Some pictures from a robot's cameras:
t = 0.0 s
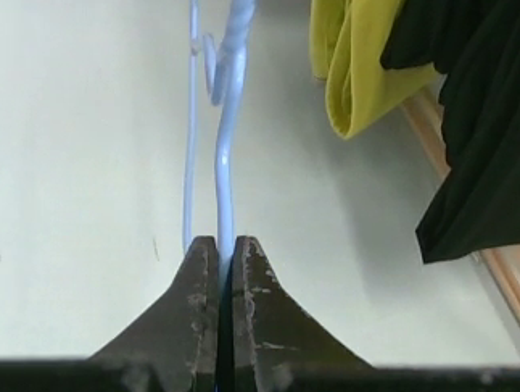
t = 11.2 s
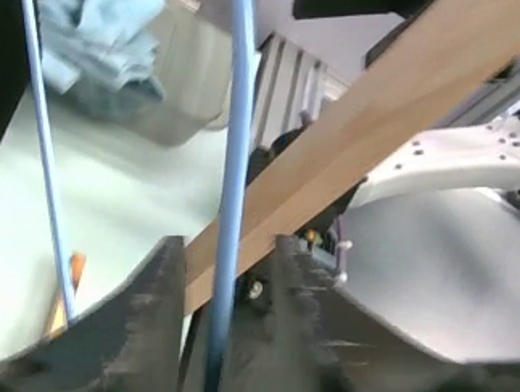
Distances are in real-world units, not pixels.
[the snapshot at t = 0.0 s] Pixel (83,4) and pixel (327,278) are 43 centimetres apart.
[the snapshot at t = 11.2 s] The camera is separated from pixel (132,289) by 11 centimetres.
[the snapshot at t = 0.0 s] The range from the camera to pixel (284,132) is 65 centimetres.
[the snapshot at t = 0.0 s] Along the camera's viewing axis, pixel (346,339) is 54 centimetres out.
